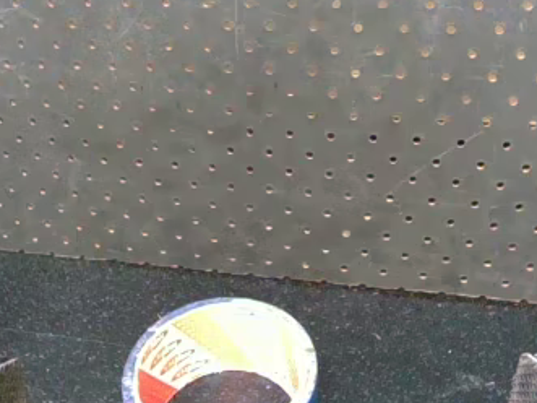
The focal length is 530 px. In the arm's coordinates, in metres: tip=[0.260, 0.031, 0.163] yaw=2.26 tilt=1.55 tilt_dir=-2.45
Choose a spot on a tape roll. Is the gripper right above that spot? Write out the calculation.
Tape roll: at (224, 335)
Where the gripper would land: below the image
Offset right in the image ≈ -0.030 m
Offset up in the image ≈ 0.146 m
Image right, in the arm's axes = (cos(yaw), sin(yaw)) = (cos(2.26), sin(2.26)) = (-0.636, 0.772)
Image up, in the arm's axes = (-sin(yaw), cos(yaw)) = (-0.772, -0.636)
Move = offset right × image right + offset up × image up = -0.030 × (-0.636, 0.772) + 0.146 × (-0.772, -0.636) = (-0.094, -0.116) m
Goal = tip + move = (0.260, 0.031) + (-0.094, -0.116) = (0.166, -0.085) m
Length of the move = √((-0.094)² + (-0.116)²) = 0.149 m
Lined up (within 0.02 m)? 0.149 ≥ 0.02, so no
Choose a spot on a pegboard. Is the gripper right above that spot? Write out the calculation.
Pegboard: at (461, 108)
Where the gripper would land: below the image
Offset right in the image ≈ 0.106 m
Offset up in the image ≈ 0.225 m
Image right, in the arm's axes = (cos(yaw), sin(yaw)) = (cos(2.26), sin(2.26)) = (-0.636, 0.772)
Image up, in the arm's axes = (-sin(yaw), cos(yaw)) = (-0.772, -0.636)
Move = offset right × image right + offset up × image up = 0.106 × (-0.636, 0.772) + 0.225 × (-0.772, -0.636) = (-0.241, -0.061) m
Goal = tip + move = (0.260, 0.031) + (-0.241, -0.061) = (0.019, -0.030) m
Length of the move = √((-0.241)² + (-0.061)²) = 0.249 m
Lined up (within 0.02 m)? 0.249 ≥ 0.02, so no
